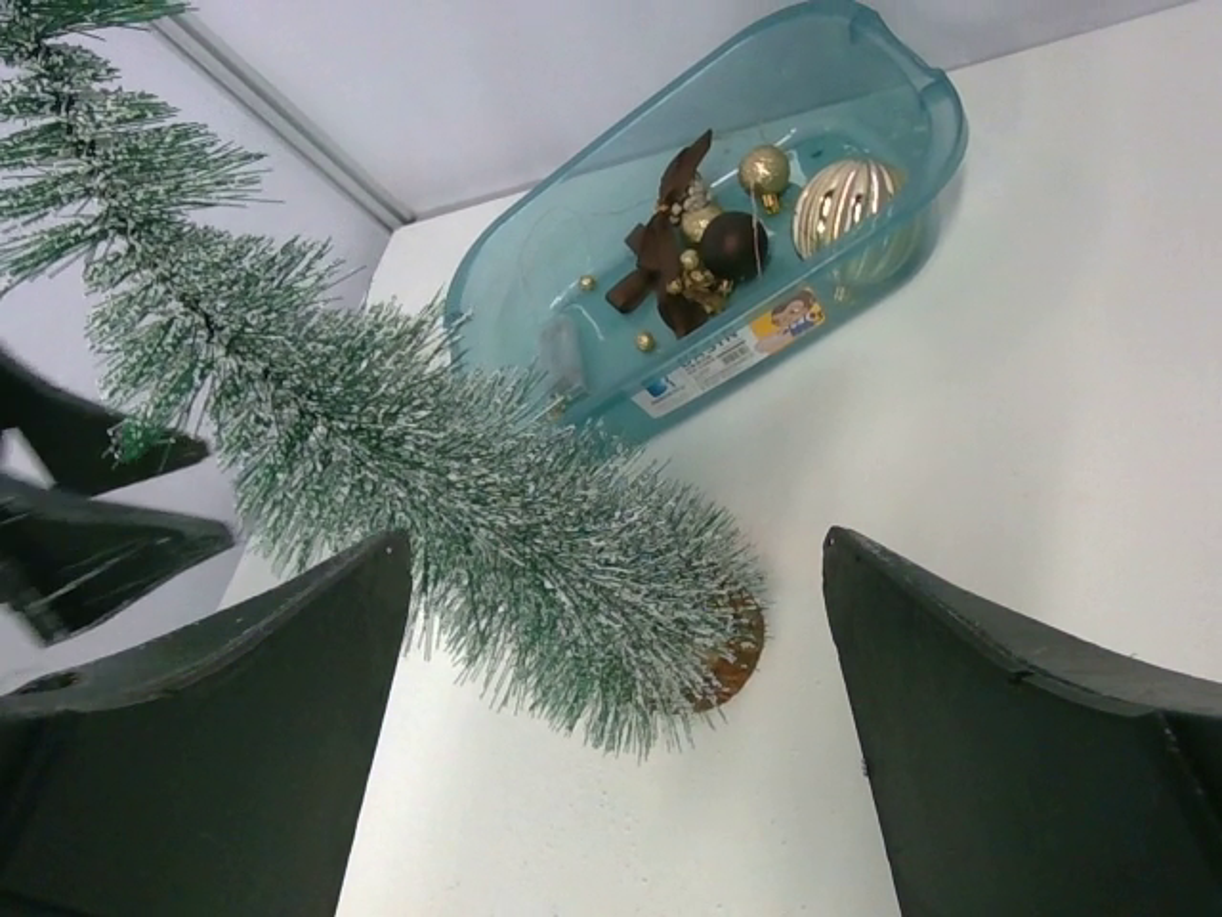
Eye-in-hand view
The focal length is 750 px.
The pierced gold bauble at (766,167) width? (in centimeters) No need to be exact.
4 cm

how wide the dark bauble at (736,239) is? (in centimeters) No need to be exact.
5 cm

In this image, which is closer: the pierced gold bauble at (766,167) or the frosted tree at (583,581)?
The frosted tree

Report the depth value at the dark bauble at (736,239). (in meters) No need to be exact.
0.50 m

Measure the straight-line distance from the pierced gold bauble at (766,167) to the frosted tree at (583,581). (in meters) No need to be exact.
0.36 m

